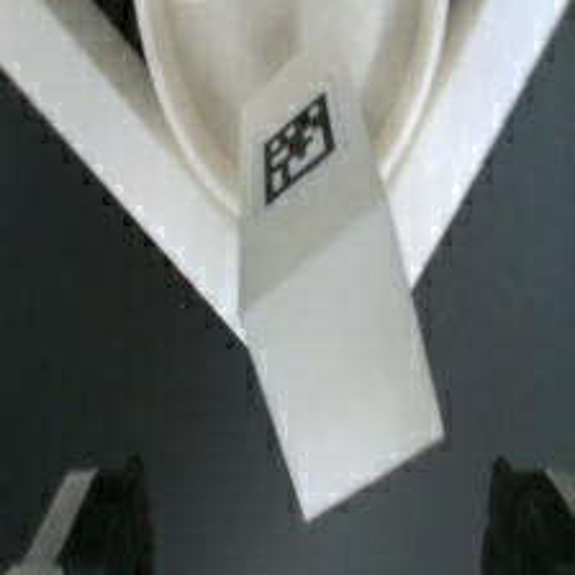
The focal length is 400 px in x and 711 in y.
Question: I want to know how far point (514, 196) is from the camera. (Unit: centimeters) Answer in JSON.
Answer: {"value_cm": 17.5}

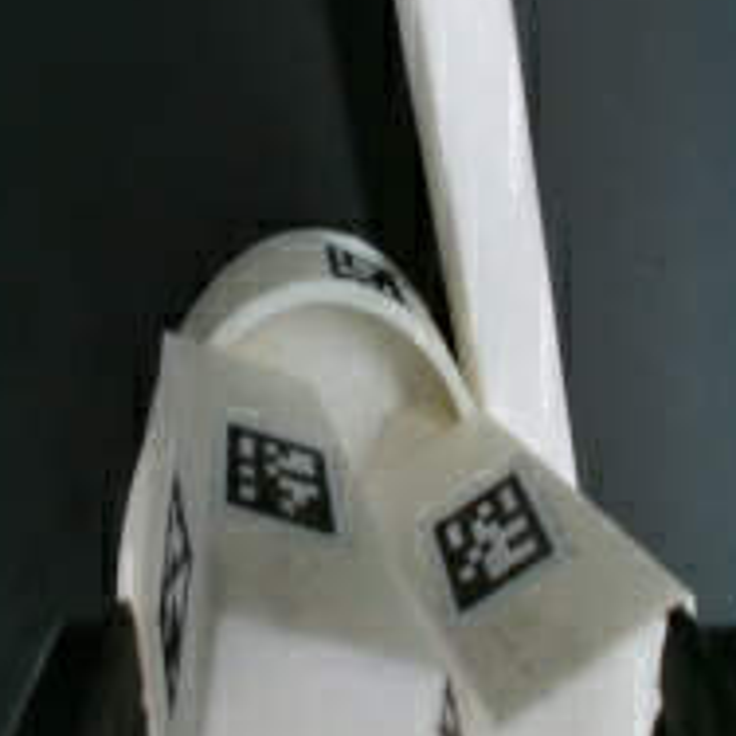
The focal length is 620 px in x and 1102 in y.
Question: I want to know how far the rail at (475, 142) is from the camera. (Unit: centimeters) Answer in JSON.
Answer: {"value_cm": 14.6}

